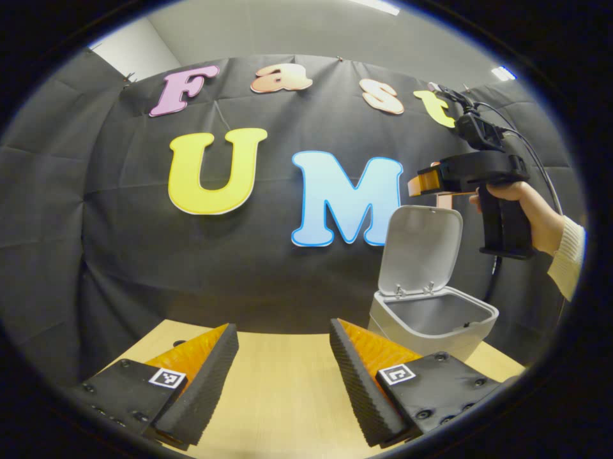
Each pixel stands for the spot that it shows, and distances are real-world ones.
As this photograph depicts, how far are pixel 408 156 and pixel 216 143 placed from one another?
0.73m

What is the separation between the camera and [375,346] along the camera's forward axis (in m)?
0.10

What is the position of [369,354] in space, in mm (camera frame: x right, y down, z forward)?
(37, 75, 87)

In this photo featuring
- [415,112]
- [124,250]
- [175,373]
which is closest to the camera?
[175,373]

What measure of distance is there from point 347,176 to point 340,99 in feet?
1.25

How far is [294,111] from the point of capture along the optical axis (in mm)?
634

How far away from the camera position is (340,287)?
0.68m

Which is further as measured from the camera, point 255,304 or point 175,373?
point 255,304

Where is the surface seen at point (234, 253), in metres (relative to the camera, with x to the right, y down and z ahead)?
(-0.232, 0.088, 0.623)

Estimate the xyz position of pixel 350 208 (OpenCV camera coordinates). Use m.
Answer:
(0.146, -0.077, 0.654)

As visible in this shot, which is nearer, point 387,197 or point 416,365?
point 416,365

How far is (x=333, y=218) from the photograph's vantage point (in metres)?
0.65

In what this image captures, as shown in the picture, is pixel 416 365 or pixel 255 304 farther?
pixel 255 304

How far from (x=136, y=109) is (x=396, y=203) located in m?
1.20

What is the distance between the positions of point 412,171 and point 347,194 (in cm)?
33.6

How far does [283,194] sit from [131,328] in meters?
0.97

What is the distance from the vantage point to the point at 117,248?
0.54 metres

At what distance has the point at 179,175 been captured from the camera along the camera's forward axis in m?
0.57

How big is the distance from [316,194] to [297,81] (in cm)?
56.6

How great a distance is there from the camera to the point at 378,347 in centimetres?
9.5

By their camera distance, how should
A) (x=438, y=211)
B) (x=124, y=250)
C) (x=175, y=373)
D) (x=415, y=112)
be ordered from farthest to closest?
(x=415, y=112), (x=124, y=250), (x=438, y=211), (x=175, y=373)

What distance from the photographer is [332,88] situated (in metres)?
0.65

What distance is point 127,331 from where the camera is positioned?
562mm
